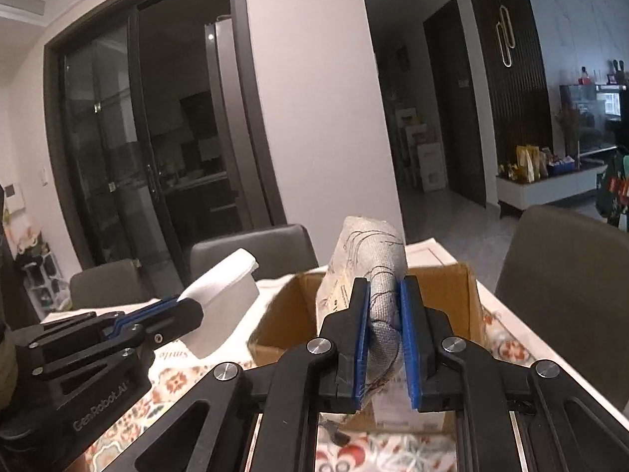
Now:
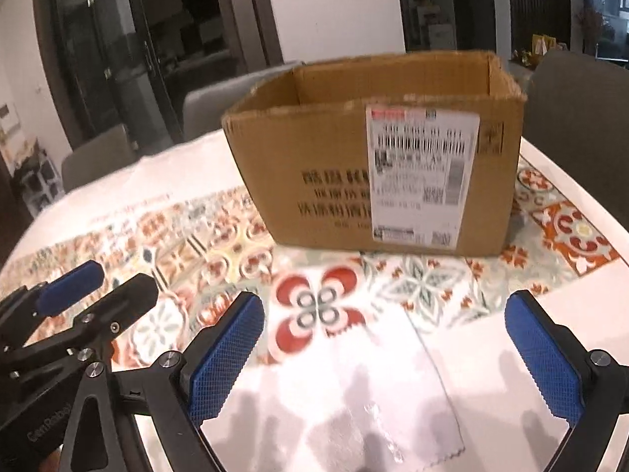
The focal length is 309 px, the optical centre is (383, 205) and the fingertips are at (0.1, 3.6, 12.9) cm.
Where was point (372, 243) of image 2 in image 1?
[376, 429]
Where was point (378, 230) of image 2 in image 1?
[380, 423]
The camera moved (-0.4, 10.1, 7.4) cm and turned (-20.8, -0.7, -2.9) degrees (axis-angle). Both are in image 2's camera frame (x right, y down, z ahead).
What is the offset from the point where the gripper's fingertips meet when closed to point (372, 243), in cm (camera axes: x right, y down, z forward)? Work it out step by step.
Match in image 1: (376, 429)
Lens distortion: too large to triangulate
Depth by eye ~ 27.8 cm
Right of the camera = (x - centre x) * depth / focal length = (372 - 383) * 27.8 / 309 = -1.0 cm
Down from the camera = (y - centre y) * depth / focal length = (243 - 205) * 27.8 / 309 = 3.4 cm
Offset = (right, down, depth) - fingertips = (-1.0, 3.4, 27.8) - (0.1, 3.6, 12.9) = (-1.1, -0.2, 14.9) cm
Between the fingers? no
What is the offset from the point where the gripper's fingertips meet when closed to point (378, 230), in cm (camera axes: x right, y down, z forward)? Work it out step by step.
Match in image 1: (380, 423)
Lens distortion: too large to triangulate
Depth by eye ~ 26.5 cm
Right of the camera = (x - centre x) * depth / focal length = (378 - 383) * 26.5 / 309 = -0.4 cm
Down from the camera = (y - centre y) * depth / focal length = (230 - 205) * 26.5 / 309 = 2.1 cm
Offset = (right, down, depth) - fingertips = (-0.4, 2.1, 26.5) - (0.1, 3.6, 12.9) = (-0.5, -1.5, 13.6) cm
Between the fingers? no
